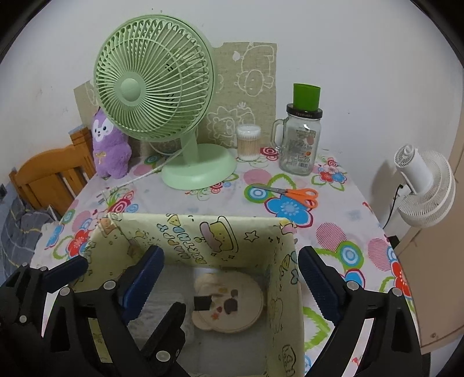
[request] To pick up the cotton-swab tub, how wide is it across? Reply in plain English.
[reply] The estimated width of the cotton-swab tub is 5.1 cm.
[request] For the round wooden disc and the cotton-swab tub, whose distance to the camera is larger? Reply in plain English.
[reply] Comparing the cotton-swab tub and the round wooden disc, the more distant object is the cotton-swab tub.
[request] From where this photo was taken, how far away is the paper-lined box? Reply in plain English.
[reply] The distance between the lens and the paper-lined box is 16.8 cm.
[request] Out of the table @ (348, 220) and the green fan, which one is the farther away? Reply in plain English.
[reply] Of the table and the green fan, the one farther from the camera is the table.
